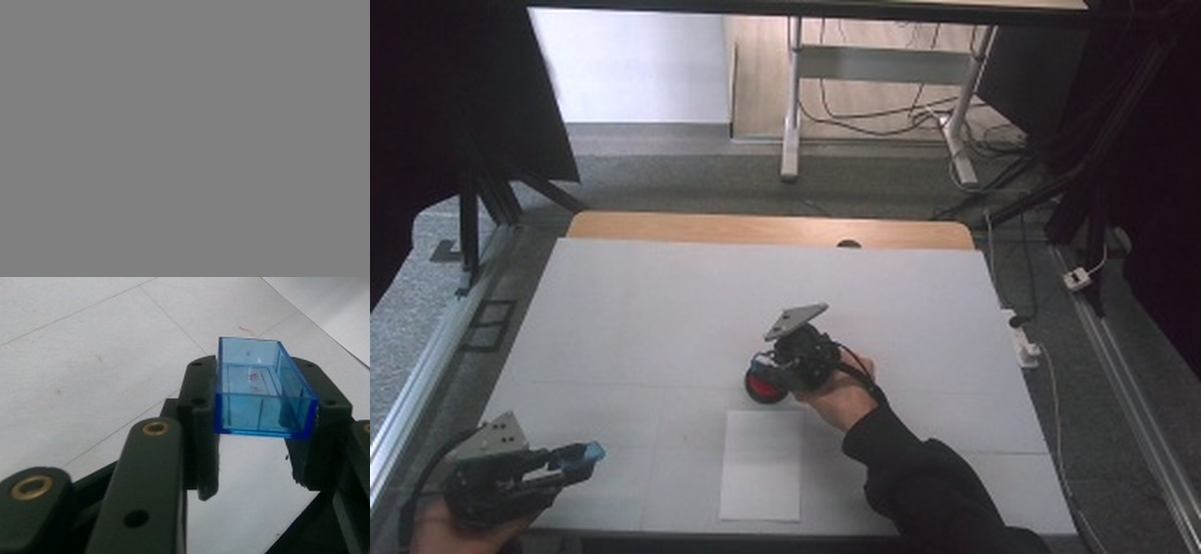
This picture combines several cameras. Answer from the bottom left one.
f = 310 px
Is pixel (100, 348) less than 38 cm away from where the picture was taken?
yes
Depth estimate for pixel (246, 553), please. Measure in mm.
It's 165 mm away.
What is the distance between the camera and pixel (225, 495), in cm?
Roughly 17.8 cm from the viewpoint.
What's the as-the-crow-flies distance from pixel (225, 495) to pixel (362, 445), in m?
I get 0.117 m.
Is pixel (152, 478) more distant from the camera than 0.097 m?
no
